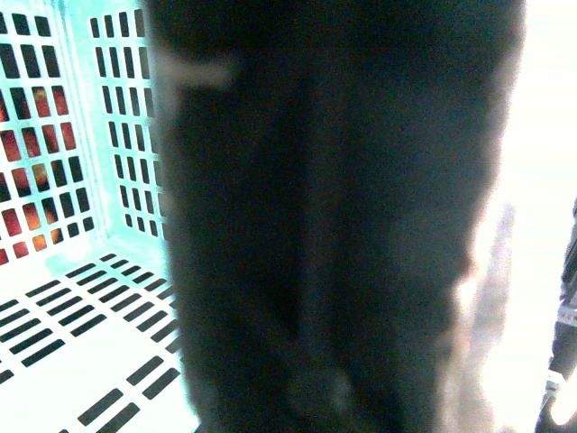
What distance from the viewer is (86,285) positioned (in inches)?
11.20

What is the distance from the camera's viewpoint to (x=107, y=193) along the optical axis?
0.32m

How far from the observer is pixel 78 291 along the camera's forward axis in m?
0.28

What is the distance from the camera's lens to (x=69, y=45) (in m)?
0.28

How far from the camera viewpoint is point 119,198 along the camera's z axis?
31.6 centimetres

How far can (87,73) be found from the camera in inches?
11.09

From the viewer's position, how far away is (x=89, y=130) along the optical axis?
0.30 m
